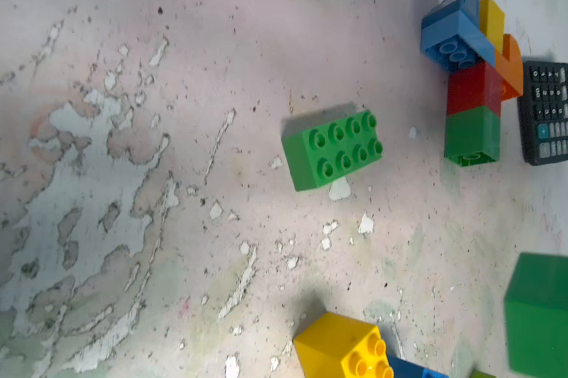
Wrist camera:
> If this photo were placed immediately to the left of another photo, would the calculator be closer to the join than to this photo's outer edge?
yes
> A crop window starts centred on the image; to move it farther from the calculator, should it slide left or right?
left
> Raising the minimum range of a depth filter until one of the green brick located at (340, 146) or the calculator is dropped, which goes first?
the green brick
